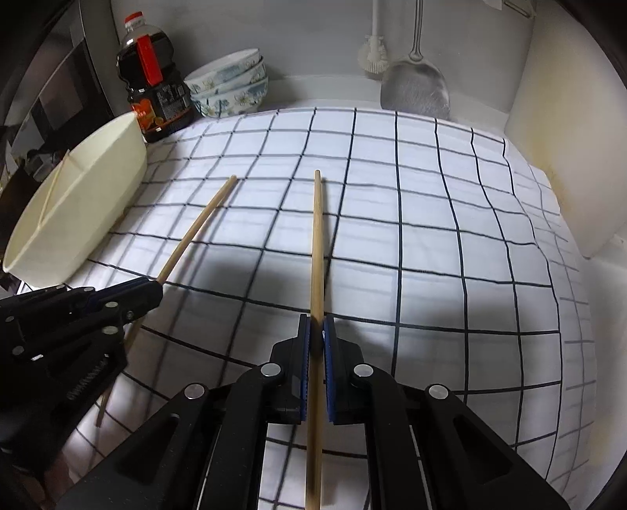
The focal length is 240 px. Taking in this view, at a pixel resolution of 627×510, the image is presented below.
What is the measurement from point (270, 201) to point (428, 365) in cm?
16.5

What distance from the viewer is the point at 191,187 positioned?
0.696 feet

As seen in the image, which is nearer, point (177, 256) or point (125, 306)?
point (125, 306)

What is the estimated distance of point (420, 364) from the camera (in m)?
0.12

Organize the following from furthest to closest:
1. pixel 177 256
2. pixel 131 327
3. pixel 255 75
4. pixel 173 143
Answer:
pixel 173 143
pixel 255 75
pixel 177 256
pixel 131 327

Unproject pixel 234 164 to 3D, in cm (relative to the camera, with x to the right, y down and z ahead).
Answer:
(-8.3, -10.7, 22.5)

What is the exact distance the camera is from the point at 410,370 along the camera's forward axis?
117 millimetres

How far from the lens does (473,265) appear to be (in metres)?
0.15

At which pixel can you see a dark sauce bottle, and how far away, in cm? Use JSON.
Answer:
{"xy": [155, 89], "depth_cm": 23.0}

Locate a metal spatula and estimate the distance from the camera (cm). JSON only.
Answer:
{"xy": [416, 89], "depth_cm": 21.3}

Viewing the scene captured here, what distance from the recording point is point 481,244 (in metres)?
0.15

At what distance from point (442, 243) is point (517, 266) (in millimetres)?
70

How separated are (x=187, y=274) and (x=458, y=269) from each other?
19.3cm

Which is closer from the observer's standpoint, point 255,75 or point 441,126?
point 441,126

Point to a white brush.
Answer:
[374,51]

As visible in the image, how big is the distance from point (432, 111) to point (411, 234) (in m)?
0.20

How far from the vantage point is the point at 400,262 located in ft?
0.50

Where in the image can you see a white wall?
[568,156]

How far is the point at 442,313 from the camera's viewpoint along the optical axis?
13.3 centimetres

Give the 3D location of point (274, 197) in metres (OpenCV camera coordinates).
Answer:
(-0.034, -0.058, 0.192)

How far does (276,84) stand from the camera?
1.006 feet
